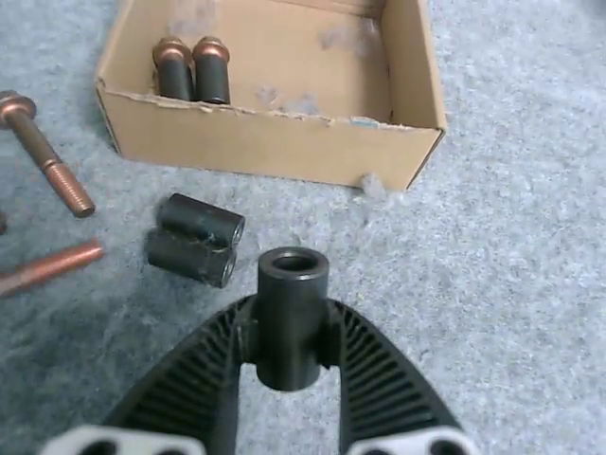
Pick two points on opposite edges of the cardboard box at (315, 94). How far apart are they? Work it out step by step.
Real size ≈ 15.0 cm
Edge pixels: (98, 94), (441, 94)
Size in pixels = 441 - 98 = 343 px
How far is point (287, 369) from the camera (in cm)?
11.3
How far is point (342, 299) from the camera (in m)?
0.20
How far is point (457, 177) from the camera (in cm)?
24.8
